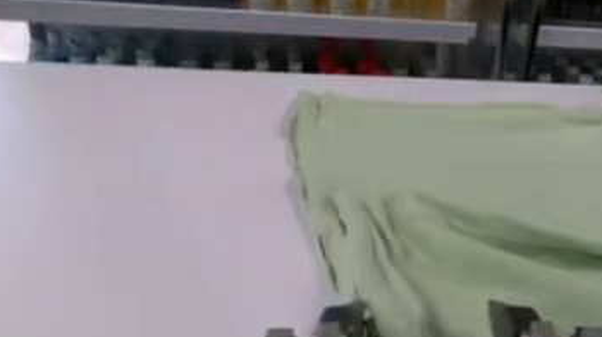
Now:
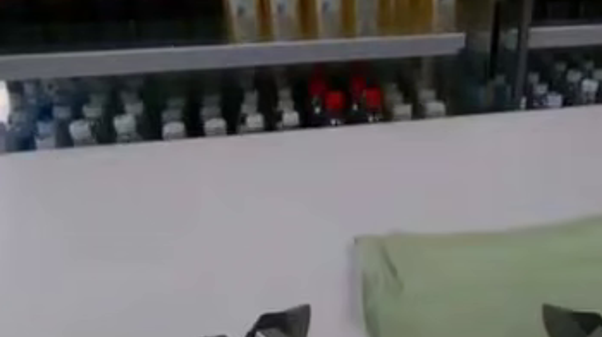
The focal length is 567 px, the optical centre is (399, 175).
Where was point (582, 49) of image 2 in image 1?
[594, 53]
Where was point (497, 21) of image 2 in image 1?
[508, 14]
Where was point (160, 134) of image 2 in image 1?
hidden
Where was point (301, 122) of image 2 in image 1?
hidden
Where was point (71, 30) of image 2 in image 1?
out of view
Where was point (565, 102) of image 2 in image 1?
hidden
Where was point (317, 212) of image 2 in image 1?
[274, 137]
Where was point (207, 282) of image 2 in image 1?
[149, 179]
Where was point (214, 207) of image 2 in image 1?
[176, 122]
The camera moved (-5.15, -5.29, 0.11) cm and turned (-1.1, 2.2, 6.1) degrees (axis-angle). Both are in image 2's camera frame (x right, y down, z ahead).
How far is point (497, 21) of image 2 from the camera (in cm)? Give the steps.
Match in image 1: (508, 14)
Lens distortion: small
Without the rotation = (508, 14) rotated by (1.1, -2.2, -6.1) degrees = (468, -6)
Parallax in x = 468 - 497 = -29 px
Pixels from centre = 468 - 399 = 69 px
Depth = (focal length · move right - pixels from centre · move ahead) / parallax = (567 · (-5.15) - 69 · 0.11) / (-29) = (-2920.05 - 7.59) / (-29) = -2927.64 / (-29) = 101.0 cm
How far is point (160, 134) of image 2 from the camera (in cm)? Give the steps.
Match in image 1: hidden, so can't triangulate
Estimated depth ≈ 105.3 cm
